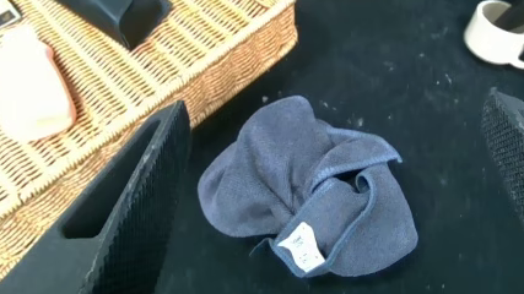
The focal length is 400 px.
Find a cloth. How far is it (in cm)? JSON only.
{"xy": [306, 192], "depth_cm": 26.8}
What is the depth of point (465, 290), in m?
0.29
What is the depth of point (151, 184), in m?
0.09
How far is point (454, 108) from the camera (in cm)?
36.7
